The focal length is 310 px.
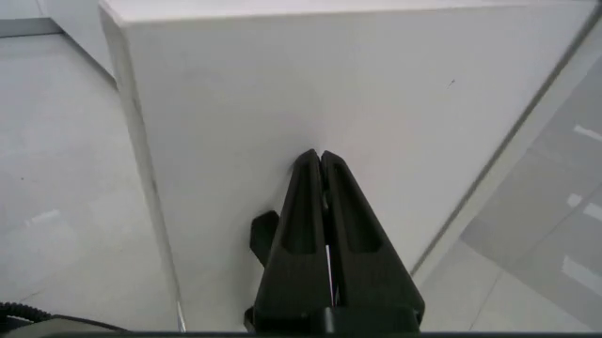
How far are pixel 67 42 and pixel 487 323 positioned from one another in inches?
84.63

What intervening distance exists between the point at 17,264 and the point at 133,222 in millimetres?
259

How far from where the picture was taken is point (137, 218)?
91.3 centimetres

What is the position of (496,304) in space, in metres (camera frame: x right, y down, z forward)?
(0.537, 0.366, 0.841)

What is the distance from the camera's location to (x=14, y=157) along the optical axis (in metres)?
0.96

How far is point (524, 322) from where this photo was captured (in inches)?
31.86

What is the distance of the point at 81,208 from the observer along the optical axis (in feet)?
2.89

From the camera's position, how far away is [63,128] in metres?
1.11

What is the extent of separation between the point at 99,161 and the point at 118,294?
50.4 centimetres

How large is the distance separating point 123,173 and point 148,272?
39.2cm

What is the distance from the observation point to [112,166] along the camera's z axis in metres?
1.03

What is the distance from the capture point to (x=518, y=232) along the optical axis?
3.013 feet

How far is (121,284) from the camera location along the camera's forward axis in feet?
2.50

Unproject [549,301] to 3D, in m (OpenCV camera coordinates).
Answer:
(0.712, 0.372, 0.876)
